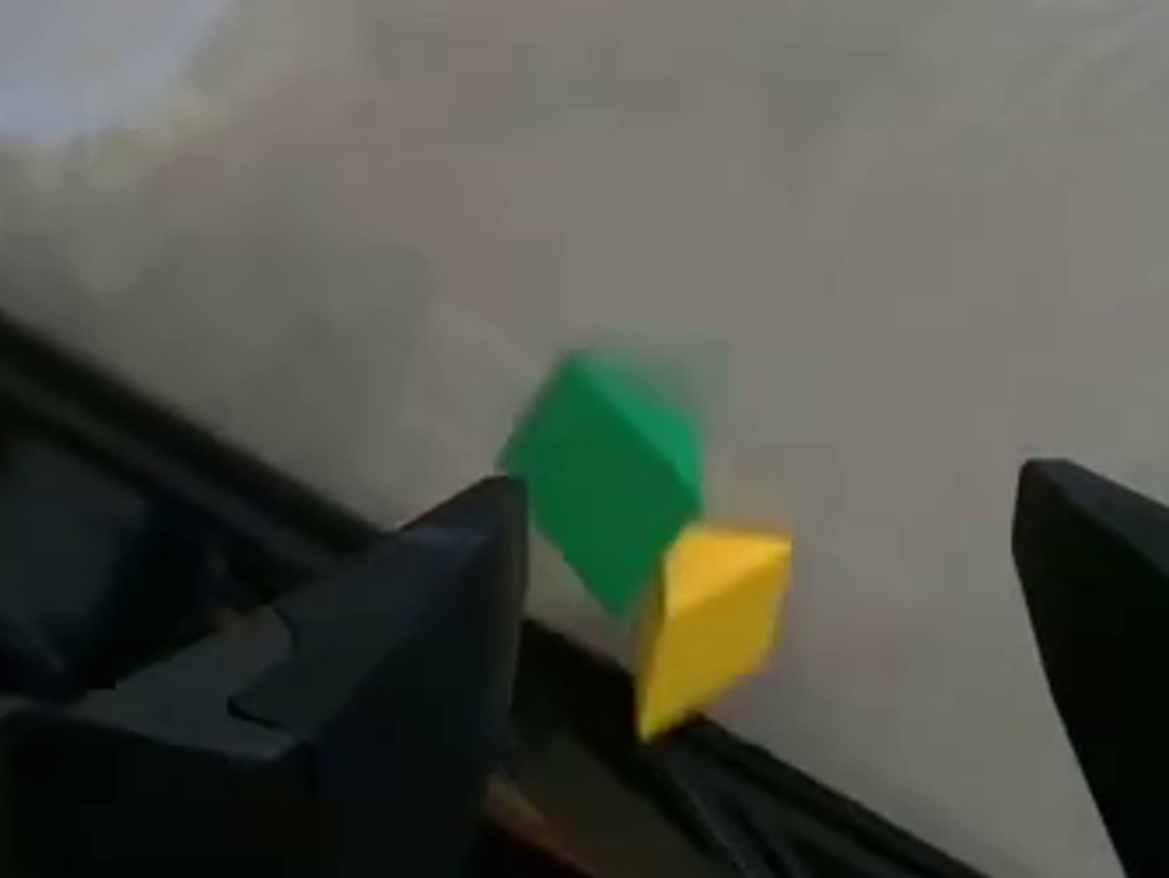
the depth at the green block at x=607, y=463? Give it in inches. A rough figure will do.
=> Roughly 8 in
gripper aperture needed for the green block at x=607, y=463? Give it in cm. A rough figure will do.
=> Roughly 4 cm
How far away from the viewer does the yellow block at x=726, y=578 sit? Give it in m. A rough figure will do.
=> Roughly 0.22 m
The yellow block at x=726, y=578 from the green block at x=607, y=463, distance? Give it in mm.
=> Roughly 33 mm
